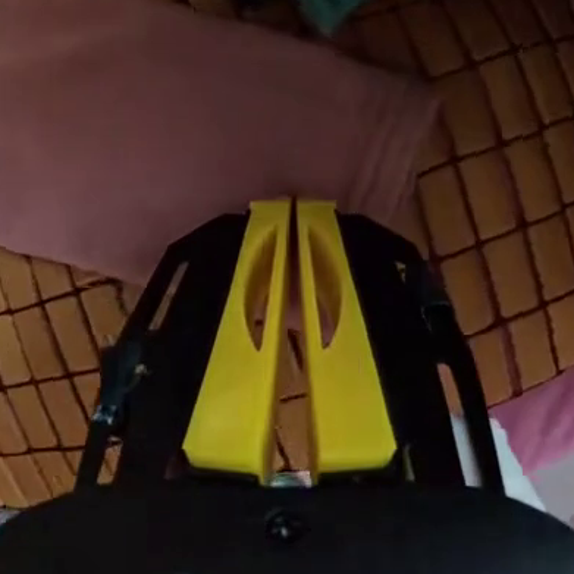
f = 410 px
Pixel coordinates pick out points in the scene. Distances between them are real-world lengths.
The spot at 430,57 is how far from the spot at 527,378?
16.3 cm

Report the depth value at the spot at 527,378.
18.7 cm

How much distance separates the camera from the spot at 369,93?
16.6 cm

What depth does the camera see the spot at 430,57 at?
16.2 cm

